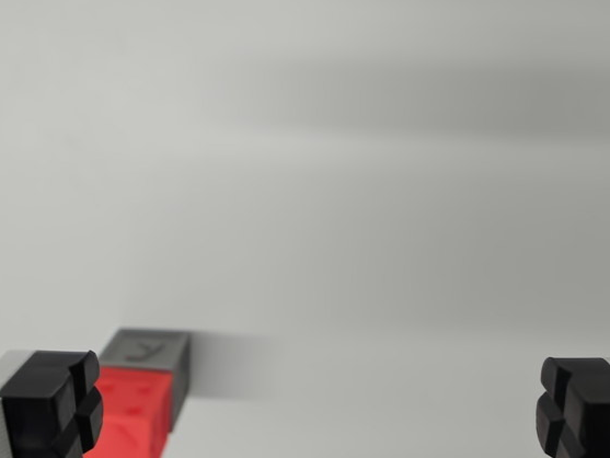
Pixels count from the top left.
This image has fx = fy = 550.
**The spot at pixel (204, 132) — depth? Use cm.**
39.5 centimeters

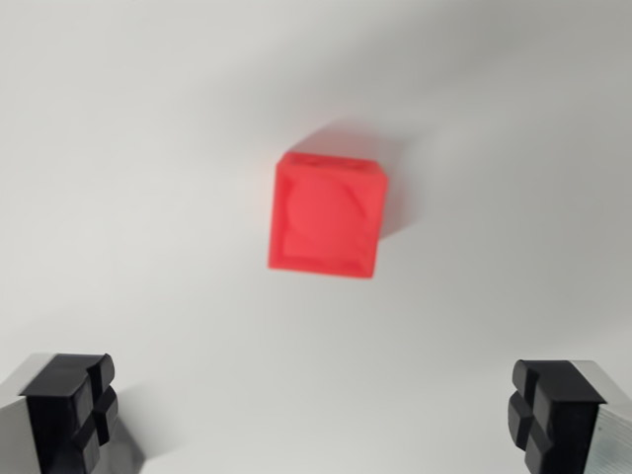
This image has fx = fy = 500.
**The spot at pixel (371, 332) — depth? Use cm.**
31.6 centimeters

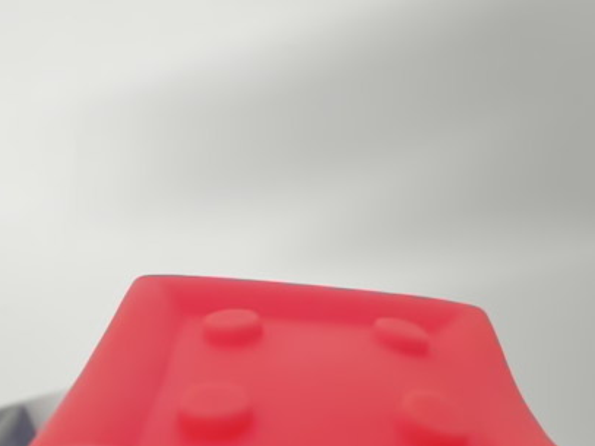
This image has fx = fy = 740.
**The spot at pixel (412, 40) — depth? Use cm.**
24.1 centimeters

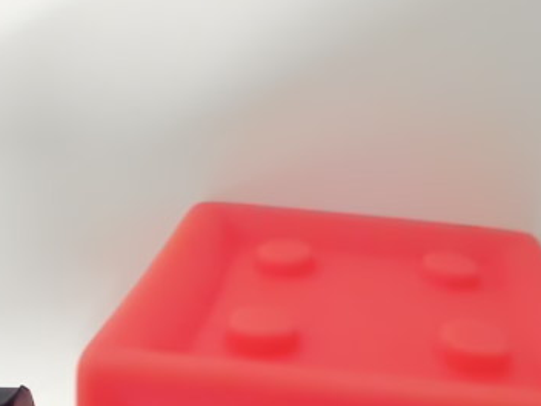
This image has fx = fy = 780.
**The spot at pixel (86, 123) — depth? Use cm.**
11.8 centimeters

